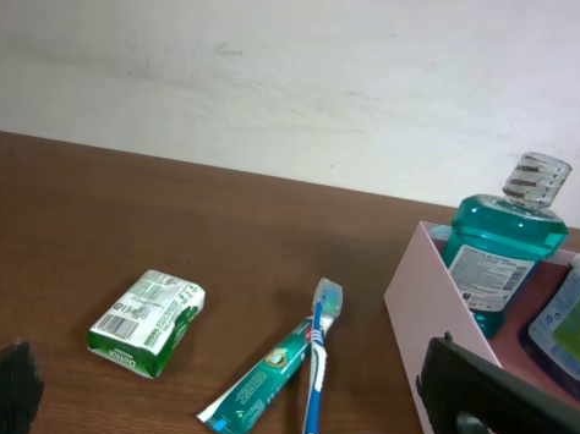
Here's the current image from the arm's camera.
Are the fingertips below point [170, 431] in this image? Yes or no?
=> No
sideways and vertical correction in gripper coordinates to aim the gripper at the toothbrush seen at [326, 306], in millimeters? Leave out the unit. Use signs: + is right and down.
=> (79, 140)
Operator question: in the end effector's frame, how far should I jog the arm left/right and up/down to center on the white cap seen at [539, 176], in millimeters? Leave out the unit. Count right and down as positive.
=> (220, 23)
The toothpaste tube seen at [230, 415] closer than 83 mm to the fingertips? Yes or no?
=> No
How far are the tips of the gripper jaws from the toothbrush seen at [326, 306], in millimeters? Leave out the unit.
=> 256
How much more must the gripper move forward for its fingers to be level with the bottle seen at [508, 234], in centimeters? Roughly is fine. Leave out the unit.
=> 20
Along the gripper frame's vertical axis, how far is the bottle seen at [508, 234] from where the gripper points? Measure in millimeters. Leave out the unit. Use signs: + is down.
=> 72
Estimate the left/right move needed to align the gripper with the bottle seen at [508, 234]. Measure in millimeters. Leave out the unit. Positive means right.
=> 215
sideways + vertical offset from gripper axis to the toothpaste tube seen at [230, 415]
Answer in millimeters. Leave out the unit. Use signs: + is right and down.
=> (-1, 154)
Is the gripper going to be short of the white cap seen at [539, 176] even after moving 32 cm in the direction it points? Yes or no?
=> No
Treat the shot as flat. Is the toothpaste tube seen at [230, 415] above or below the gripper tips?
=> Below
